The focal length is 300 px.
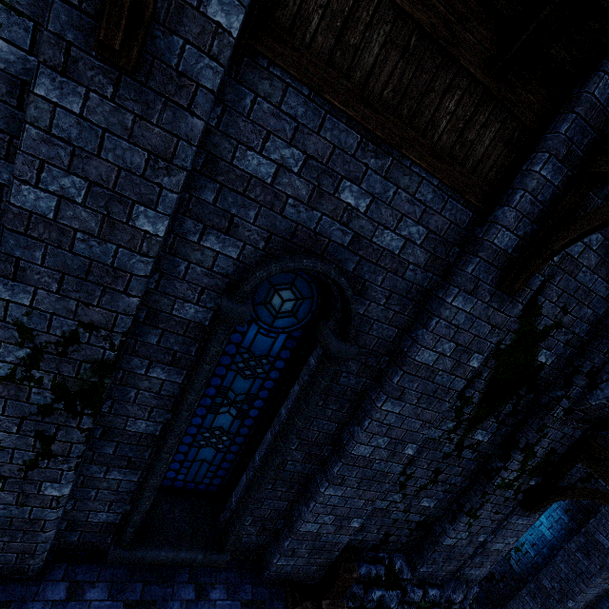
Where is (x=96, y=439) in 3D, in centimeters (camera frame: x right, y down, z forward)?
(-227, 147, 333)

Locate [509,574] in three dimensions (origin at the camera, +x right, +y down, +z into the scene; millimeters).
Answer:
(6503, 8555, 9656)

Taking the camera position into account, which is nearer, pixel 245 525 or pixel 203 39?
pixel 203 39

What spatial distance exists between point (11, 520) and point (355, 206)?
15.6ft

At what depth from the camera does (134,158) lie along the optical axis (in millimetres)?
2186

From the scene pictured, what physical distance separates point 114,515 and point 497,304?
5.29 metres

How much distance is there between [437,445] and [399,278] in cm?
297

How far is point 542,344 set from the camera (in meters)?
4.35

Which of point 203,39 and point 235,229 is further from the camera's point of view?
point 235,229

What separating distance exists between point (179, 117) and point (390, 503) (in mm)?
5896

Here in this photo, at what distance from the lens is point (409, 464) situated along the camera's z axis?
4.73 meters

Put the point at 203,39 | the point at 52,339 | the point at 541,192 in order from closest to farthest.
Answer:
the point at 203,39 < the point at 52,339 < the point at 541,192

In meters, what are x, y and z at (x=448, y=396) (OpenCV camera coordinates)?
(1.84, 1.18, 3.90)

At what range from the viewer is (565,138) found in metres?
2.87

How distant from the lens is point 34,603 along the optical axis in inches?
132

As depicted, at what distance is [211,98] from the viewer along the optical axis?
2.18 m

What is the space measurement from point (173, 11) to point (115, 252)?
1.66m

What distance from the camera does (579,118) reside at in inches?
111

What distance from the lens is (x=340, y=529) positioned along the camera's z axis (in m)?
4.49

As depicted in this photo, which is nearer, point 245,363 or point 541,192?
point 541,192

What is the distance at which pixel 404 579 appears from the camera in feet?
18.2

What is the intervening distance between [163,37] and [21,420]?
3.32m

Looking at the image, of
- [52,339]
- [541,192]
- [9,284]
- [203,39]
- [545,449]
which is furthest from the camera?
[545,449]
